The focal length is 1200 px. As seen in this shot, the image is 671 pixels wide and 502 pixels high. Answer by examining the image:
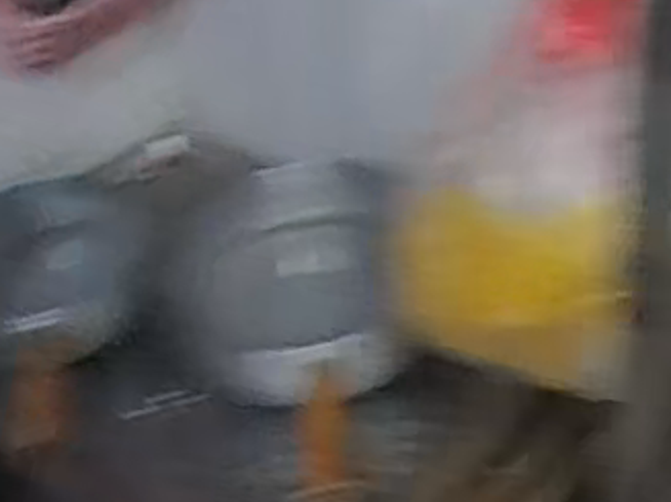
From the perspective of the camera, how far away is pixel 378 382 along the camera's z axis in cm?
87.2

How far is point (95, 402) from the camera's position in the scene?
0.891 m

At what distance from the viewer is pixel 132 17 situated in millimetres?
1051

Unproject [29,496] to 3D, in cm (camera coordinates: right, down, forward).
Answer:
(-26.7, 21.5, 105.9)

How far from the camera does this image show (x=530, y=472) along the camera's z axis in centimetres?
87.6

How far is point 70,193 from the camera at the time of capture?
111.9 centimetres

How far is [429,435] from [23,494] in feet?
1.299

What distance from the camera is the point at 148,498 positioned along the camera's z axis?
2.801 feet

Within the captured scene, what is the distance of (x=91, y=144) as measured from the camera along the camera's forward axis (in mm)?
1348

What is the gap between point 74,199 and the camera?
112.1cm

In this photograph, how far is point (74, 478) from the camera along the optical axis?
0.876m

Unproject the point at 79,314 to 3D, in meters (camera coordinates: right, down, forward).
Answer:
(-0.225, 0.056, 1.059)

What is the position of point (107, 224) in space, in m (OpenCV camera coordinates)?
(-0.219, -0.026, 1.155)

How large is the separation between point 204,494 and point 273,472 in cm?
5.2

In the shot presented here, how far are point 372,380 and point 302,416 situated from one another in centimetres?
5.8
